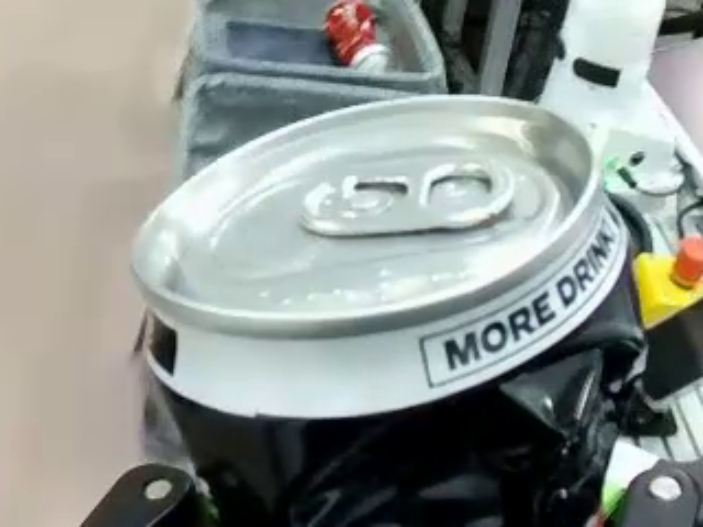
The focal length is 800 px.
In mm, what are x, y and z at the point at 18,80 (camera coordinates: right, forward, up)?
(-337, 741, 183)

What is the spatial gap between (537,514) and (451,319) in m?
0.03

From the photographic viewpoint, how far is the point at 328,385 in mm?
90

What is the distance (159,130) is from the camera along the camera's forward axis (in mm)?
710

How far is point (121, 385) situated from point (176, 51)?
454 mm

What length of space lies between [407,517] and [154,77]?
74.7cm

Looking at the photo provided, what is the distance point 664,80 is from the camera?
109.4 cm

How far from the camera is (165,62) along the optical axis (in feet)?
2.62

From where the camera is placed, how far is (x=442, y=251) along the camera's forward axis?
97 mm

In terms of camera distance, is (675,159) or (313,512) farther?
(675,159)

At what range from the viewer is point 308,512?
94 millimetres

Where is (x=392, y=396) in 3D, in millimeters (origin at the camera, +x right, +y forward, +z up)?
(5, 89, -15)

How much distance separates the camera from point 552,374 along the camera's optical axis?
9.4 cm

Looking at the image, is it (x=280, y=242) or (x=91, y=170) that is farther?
(x=91, y=170)

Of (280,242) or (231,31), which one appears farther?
(231,31)

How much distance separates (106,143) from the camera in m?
0.68

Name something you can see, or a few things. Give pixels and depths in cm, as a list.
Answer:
- dark can (374, 350): 8.9 cm

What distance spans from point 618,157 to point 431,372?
903mm
